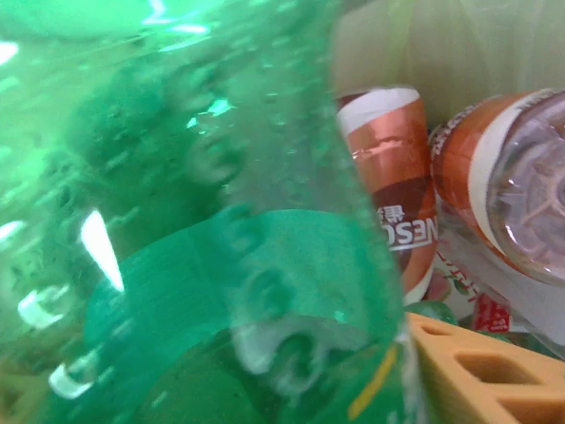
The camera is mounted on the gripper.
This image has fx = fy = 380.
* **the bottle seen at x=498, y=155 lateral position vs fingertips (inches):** 2.8 right
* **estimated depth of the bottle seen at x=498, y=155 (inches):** 4.3
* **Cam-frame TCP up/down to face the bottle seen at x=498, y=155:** up
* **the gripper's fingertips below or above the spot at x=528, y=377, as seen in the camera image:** above
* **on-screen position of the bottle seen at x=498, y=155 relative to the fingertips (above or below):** above
